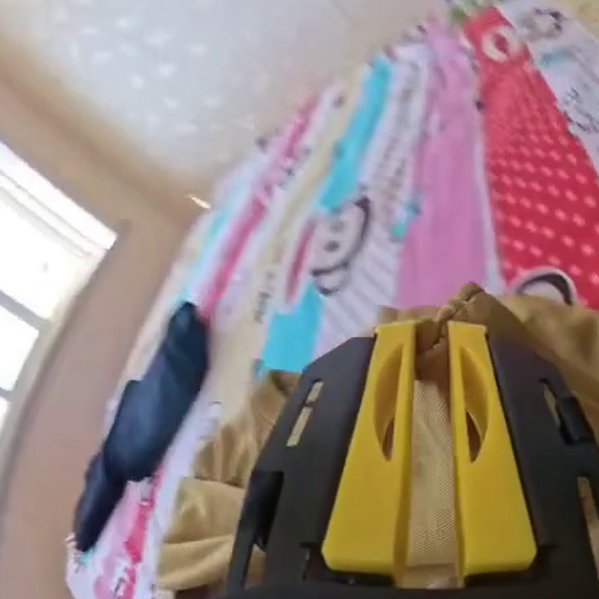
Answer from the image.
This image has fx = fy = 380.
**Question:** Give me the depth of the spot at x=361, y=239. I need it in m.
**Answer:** Around 0.541 m.

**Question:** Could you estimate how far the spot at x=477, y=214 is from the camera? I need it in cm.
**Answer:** Around 37.7 cm.

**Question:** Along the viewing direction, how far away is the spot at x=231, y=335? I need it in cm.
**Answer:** Around 73.5 cm.

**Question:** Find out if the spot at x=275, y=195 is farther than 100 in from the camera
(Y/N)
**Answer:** N.

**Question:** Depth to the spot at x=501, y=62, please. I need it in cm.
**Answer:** Around 55.5 cm.

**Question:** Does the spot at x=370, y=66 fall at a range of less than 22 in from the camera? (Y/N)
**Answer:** N.

